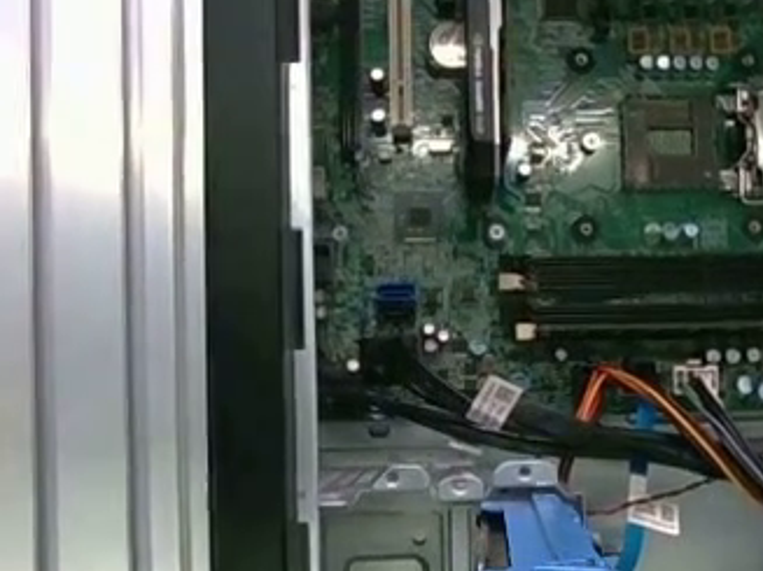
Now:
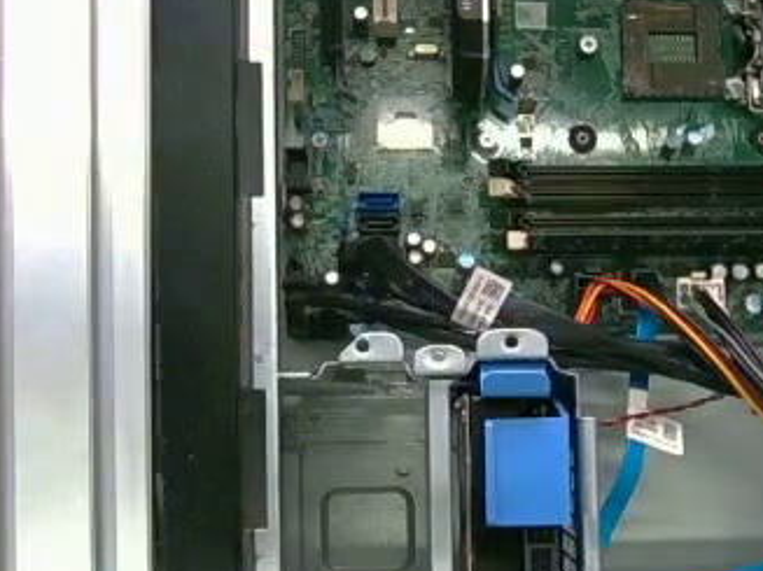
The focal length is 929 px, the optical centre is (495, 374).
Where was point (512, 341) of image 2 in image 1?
[525, 471]
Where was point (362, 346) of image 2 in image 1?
[392, 476]
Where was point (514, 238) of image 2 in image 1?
[522, 330]
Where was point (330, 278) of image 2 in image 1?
[351, 365]
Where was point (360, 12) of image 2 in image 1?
[378, 115]
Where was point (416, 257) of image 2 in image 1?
[431, 346]
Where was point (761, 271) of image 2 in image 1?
[752, 355]
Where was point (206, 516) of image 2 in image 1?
out of view
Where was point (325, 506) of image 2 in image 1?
out of view
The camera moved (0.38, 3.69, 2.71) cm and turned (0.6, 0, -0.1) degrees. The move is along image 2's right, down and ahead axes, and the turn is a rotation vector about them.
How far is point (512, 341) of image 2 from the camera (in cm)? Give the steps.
In image 1: (525, 471)
Lens distortion: small
Without the rotation = (525, 471) rotated by (-0.6, 0, 0.1) degrees = (525, 481)
Shift in y = 481 - 341 = 140 px
Pixels from centre = 481 - 374 = 107 px
Depth = (focal length * move down - pixels from centre * move ahead) / shift = (929 * 3.69 - 107 * 2.71) / 140 = (3428.01 - 289.97) / 140 = 3138.04 / 140 = 22.4 cm
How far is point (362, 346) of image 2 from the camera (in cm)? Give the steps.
In image 1: (392, 476)
Lens distortion: small
Without the rotation = (392, 476) rotated by (-0.6, 0, 0.1) degrees = (392, 486)
Shift in y = 486 - 346 = 140 px
Pixels from centre = 486 - 374 = 112 px
Depth = (focal length * move down - pixels from centre * move ahead) / shift = (929 * 3.69 - 112 * 2.71) / 140 = (3428.01 - 303.52) / 140 = 3124.49 / 140 = 22.3 cm
